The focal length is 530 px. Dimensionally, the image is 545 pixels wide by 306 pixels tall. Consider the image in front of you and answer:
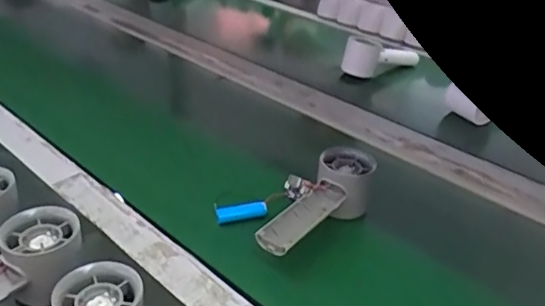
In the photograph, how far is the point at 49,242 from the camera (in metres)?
0.403

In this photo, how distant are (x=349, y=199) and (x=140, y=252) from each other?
20.5 cm

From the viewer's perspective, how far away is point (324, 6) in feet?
3.837

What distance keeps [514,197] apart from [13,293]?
50.2 centimetres

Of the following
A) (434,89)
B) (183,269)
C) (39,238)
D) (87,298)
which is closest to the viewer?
(87,298)

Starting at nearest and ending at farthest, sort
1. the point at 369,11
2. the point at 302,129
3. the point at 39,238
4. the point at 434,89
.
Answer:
the point at 39,238 → the point at 434,89 → the point at 369,11 → the point at 302,129

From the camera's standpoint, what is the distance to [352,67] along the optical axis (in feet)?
2.902

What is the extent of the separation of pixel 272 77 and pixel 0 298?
1.865ft

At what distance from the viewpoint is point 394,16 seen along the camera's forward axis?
3.524 feet

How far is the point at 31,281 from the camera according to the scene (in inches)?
15.14

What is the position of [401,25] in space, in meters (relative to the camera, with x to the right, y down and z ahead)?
(0.260, -0.259, 1.071)

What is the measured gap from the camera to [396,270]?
0.607m

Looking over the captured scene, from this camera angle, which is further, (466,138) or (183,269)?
(466,138)

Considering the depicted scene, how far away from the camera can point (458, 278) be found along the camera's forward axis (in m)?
0.619

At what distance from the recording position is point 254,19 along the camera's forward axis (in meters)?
1.375

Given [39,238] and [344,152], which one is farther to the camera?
[344,152]

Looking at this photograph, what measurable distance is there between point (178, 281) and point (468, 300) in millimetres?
357

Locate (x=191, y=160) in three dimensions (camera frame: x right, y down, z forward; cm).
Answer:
(-24.9, 2.2, 162.8)

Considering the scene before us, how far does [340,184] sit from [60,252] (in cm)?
26.4

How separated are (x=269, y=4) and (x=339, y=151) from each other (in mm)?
900

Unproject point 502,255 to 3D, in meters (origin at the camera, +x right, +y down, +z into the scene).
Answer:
(0.298, 0.133, 0.689)

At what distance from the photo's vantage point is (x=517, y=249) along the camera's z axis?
2.236 feet

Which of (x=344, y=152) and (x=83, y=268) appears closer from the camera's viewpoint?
(x=83, y=268)
